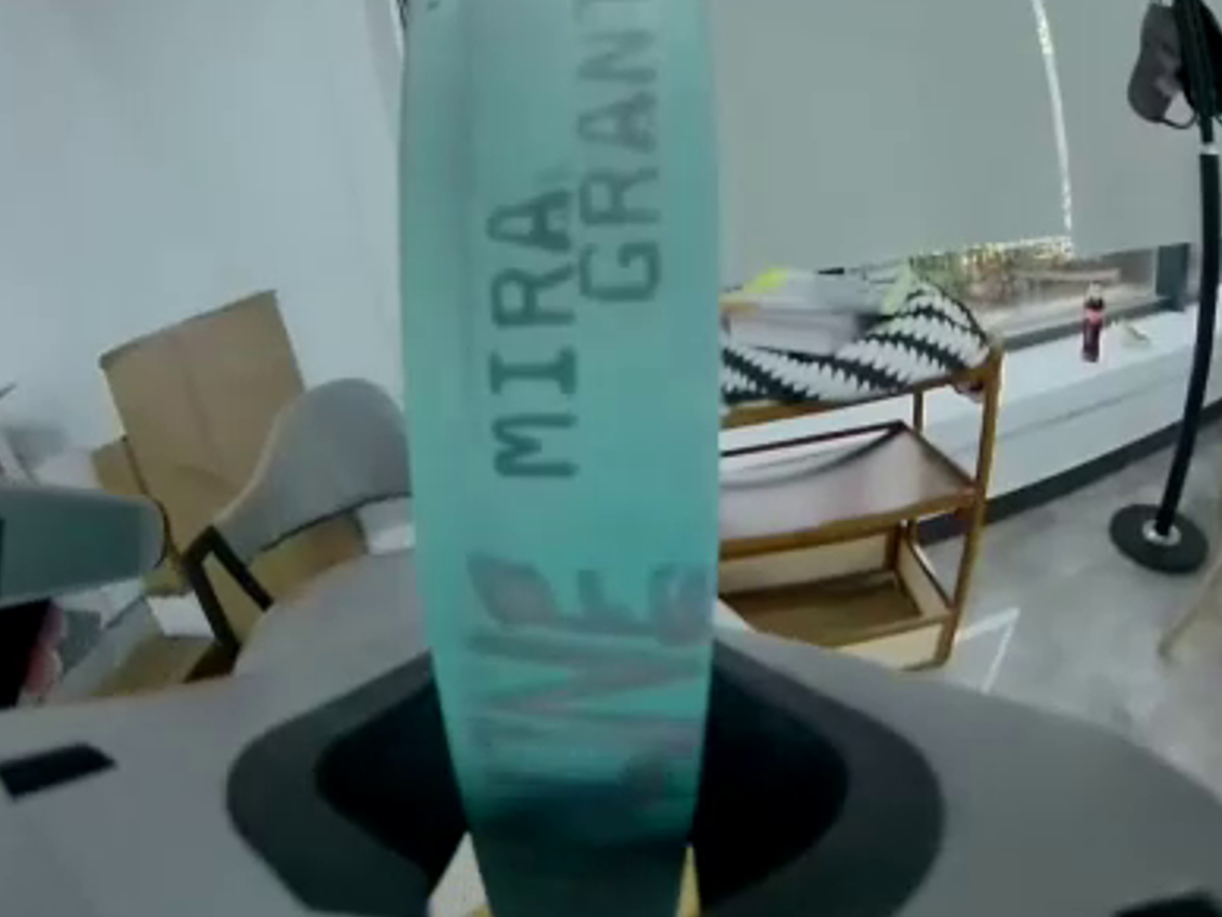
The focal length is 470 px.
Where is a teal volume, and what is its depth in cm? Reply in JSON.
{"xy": [555, 373], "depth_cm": 5.5}
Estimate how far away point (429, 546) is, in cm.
6.1
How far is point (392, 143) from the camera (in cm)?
82.7
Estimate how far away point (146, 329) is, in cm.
95.5
